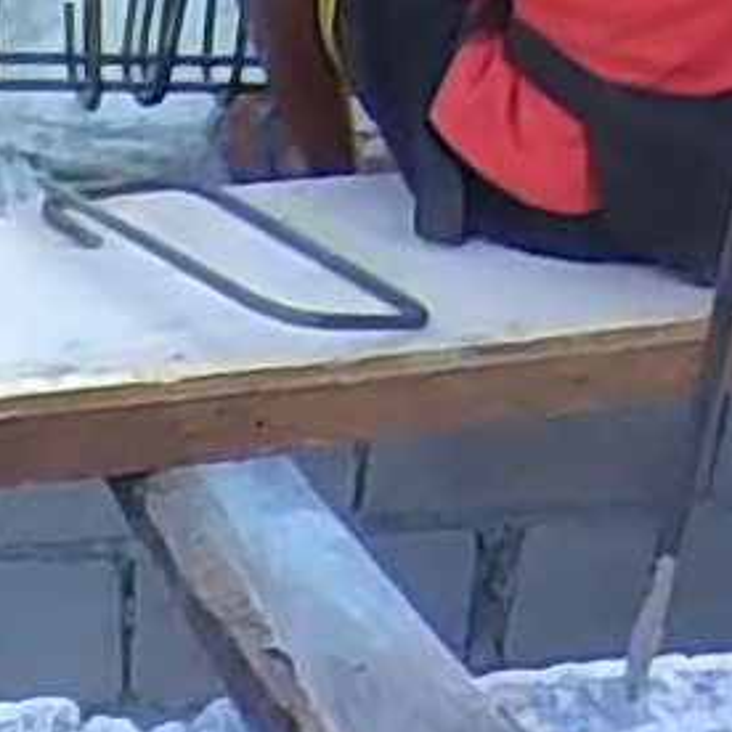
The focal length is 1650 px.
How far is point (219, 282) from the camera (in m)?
1.050
